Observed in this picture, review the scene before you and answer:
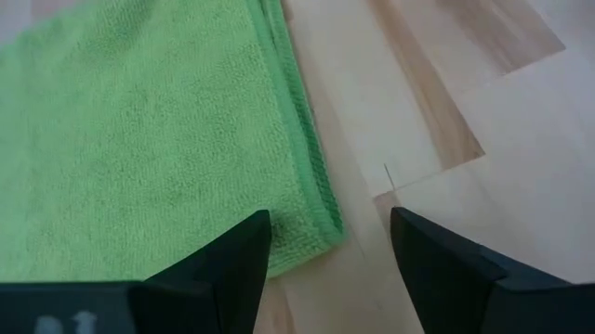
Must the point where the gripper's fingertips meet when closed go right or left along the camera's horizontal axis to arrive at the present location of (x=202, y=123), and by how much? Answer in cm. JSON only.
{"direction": "left", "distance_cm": 5.6}

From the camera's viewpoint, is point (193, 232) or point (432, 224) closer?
point (432, 224)

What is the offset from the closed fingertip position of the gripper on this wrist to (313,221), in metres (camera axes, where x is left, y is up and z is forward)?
(0.005, 0.000, 0.002)

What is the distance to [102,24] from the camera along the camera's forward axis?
17.2 centimetres

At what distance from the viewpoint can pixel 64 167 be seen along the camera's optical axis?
163 millimetres

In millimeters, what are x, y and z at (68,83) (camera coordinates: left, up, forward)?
(140, 52, 180)

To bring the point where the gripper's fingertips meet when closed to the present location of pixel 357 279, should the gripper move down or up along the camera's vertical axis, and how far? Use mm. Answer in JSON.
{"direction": "down", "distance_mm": 20}

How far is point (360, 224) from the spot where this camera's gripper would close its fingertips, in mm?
12

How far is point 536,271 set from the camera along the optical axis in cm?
6.1

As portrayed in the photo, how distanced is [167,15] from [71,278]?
144mm

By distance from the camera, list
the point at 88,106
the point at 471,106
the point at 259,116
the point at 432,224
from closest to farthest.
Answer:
the point at 432,224
the point at 471,106
the point at 259,116
the point at 88,106

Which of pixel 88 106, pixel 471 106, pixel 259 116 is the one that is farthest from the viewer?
pixel 88 106

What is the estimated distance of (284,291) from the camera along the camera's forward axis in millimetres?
113

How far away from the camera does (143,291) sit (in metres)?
0.036

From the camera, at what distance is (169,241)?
13.1cm

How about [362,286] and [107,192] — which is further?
[107,192]

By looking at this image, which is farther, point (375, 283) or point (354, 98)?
point (354, 98)

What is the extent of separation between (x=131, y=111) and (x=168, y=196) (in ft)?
0.182

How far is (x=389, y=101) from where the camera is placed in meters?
0.121

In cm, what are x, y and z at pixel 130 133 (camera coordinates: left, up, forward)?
(8.7, 1.9, 15.4)

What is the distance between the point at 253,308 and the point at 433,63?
111 mm

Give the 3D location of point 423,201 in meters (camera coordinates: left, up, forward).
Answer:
(-0.044, -0.011, 0.107)

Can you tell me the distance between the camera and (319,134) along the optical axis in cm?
12.5

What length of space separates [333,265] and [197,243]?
57 mm

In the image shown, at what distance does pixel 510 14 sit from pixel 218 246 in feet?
0.446

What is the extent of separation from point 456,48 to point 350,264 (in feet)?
0.308

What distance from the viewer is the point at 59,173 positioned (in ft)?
0.534
